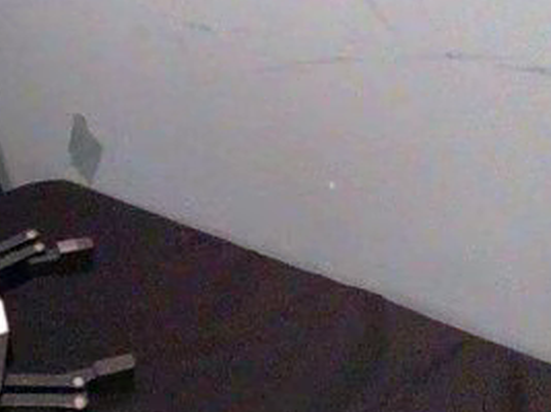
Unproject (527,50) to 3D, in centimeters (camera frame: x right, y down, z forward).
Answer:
(12.8, -8.0, 44.4)

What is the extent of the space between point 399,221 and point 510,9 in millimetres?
163

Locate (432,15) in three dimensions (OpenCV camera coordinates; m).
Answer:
(0.086, -0.107, 0.475)

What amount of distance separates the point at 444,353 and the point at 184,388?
0.162 meters

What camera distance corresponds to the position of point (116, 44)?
0.707m

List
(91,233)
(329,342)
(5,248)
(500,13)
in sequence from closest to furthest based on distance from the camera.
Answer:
(5,248), (500,13), (329,342), (91,233)

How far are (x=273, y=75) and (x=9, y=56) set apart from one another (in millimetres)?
400

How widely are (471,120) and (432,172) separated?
0.046m

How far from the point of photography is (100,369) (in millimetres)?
344

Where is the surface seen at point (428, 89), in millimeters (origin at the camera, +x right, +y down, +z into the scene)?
(88, -68, 497)

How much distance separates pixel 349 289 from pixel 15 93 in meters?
0.484

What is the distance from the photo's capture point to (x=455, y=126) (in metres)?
0.494

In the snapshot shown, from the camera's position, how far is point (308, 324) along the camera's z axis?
560mm

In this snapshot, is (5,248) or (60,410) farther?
(5,248)

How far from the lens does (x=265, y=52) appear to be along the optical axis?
1.903 feet

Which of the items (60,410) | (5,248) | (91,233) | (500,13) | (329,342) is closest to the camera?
(60,410)

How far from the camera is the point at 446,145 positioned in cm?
50.3

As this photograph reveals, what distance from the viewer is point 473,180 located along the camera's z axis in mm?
500

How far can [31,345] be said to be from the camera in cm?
57.5

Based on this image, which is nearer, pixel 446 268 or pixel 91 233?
pixel 446 268

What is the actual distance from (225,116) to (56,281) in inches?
7.68

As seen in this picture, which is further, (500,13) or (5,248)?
(500,13)

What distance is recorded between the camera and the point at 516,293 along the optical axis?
50.9cm
